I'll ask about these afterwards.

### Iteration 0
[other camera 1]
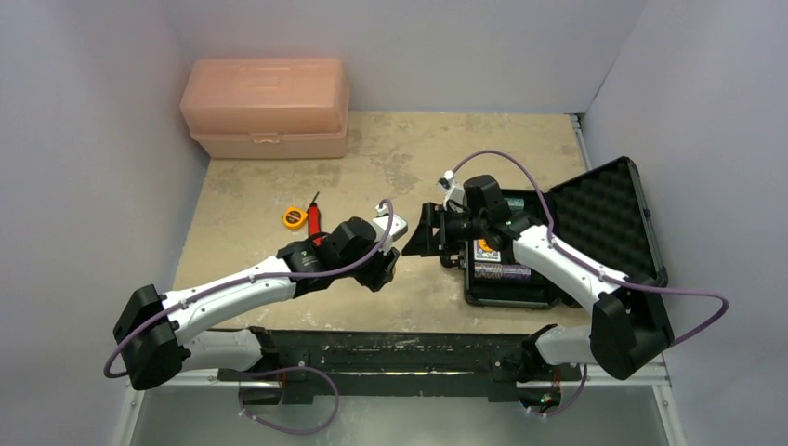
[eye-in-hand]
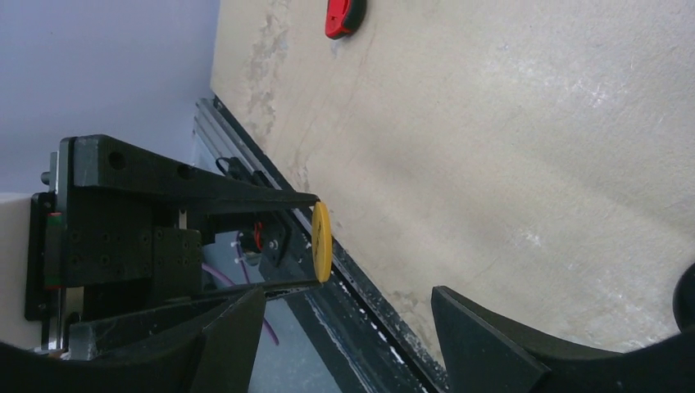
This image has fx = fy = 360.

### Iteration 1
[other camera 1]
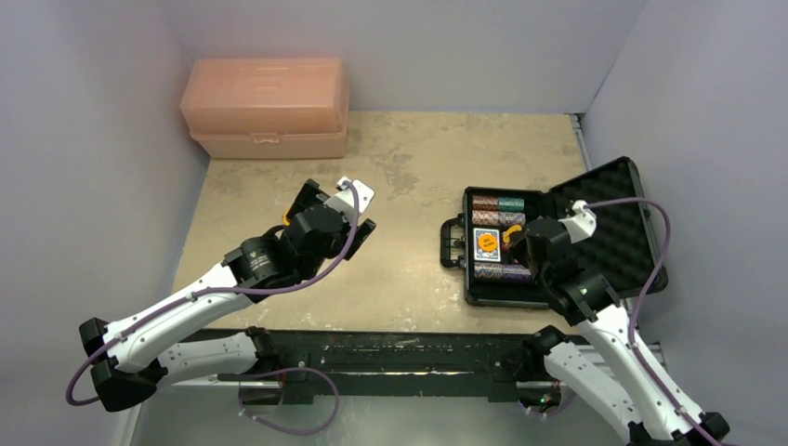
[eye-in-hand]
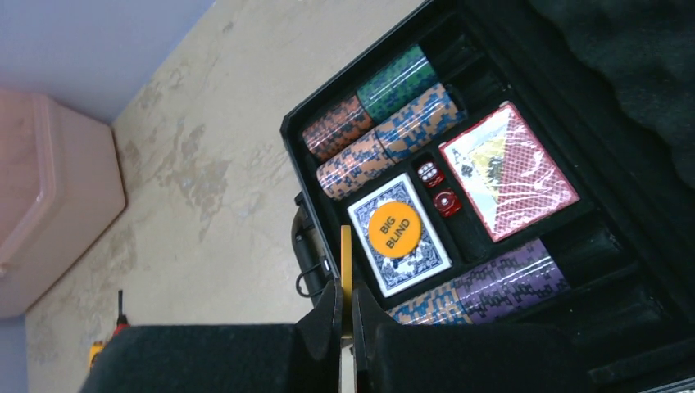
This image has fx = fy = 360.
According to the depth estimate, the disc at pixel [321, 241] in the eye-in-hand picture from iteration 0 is 0.20 metres from the camera.
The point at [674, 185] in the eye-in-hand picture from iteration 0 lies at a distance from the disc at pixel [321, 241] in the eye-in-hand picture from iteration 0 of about 0.18 metres.
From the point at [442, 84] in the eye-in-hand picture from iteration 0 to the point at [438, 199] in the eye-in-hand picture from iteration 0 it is 0.09 metres.
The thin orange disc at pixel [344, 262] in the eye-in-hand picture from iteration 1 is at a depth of 0.14 metres.
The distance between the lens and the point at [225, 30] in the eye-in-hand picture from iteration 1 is 0.53 metres.
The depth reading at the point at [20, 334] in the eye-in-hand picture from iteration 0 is 0.13 metres.
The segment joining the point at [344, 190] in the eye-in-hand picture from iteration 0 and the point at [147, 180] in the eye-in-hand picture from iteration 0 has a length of 0.24 metres.
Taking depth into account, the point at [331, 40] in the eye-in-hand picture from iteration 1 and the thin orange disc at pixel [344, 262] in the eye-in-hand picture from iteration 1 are 0.35 metres apart.
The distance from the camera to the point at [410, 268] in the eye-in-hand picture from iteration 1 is 0.30 metres.
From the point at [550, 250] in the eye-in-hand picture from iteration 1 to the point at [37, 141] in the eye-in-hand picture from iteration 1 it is 0.66 metres.
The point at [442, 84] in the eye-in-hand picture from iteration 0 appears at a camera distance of 0.28 metres.
